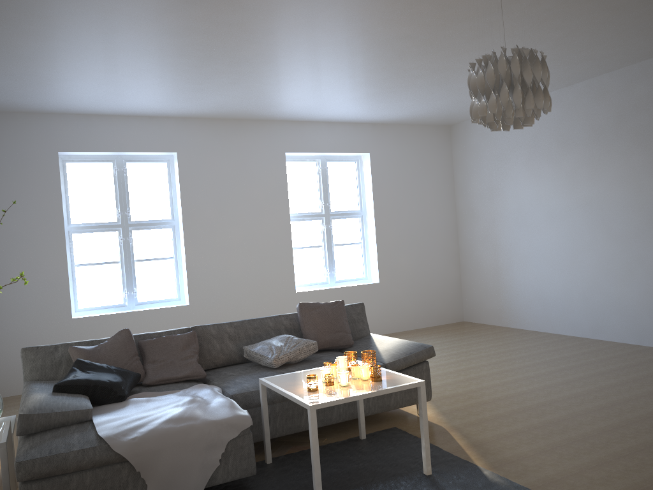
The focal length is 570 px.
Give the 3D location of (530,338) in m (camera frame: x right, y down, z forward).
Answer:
(2.34, 0.97, 6.48)

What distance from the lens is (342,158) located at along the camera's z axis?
24.6ft

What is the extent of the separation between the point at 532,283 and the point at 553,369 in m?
2.06

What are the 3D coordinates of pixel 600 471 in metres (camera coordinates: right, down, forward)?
(1.40, 1.11, 2.90)

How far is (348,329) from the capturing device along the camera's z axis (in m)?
4.45

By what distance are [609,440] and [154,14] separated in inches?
149

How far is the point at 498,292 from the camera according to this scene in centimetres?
743

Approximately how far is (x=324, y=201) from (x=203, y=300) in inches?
80.6

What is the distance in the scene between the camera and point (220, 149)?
6.54 m

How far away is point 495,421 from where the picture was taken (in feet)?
12.4

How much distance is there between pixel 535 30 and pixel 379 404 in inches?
121

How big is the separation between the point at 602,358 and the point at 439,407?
2.08 meters

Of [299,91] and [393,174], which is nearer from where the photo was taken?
[299,91]

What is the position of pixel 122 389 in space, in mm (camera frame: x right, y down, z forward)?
(-1172, 777, 3241)

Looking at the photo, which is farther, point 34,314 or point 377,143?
point 377,143

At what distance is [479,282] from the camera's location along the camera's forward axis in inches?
305

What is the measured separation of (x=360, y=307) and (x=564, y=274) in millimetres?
3003

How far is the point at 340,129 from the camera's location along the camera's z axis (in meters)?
7.25

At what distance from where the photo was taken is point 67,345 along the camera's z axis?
3.74 meters

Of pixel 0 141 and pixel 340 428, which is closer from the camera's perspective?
pixel 340 428

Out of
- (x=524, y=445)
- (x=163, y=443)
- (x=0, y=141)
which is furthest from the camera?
(x=0, y=141)

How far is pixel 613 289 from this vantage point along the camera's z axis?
5.93m

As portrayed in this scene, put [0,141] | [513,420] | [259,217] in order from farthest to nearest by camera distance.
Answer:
[259,217] > [0,141] > [513,420]
